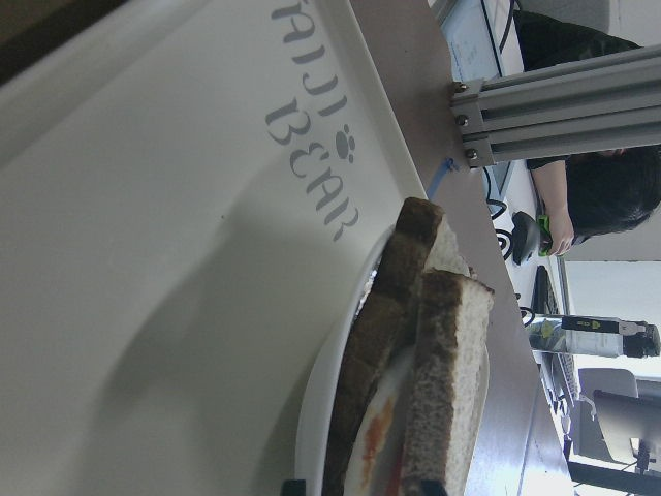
Estimate the distance that separates point column 132, row 92 and point column 435, row 345. Report lengths in m.
0.132 m

which is nearer, point column 296, row 93 or point column 216, row 451
point column 216, row 451

What's the depth to point column 432, row 193? Report lengths in m.
0.354 m

Would point column 435, row 345 be farther from the viewpoint than point column 577, row 64?
nope

How distant is point column 577, row 64 from point column 296, row 93? Report lengths in m.
0.238 m

is the camera less than 0.16 m away from point column 486, row 149
nope

If I'm looking through this camera, how far away is point column 132, row 92? Report lengths in m.
0.155 m

